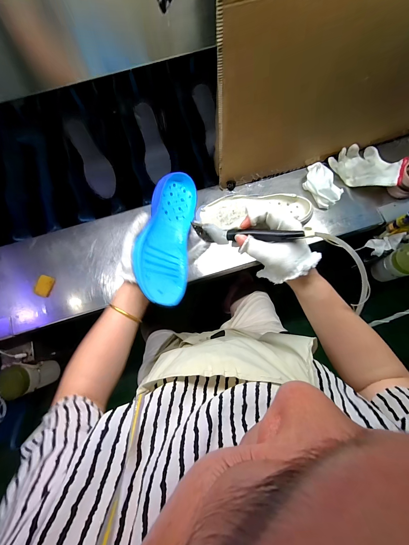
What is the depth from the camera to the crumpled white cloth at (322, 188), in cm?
61.2
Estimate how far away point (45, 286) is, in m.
0.57
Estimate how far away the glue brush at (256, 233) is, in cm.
32.1
